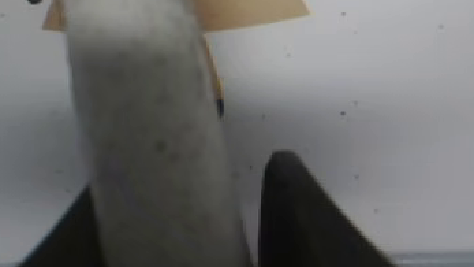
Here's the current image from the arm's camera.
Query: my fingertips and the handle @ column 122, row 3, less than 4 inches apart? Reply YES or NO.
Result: YES
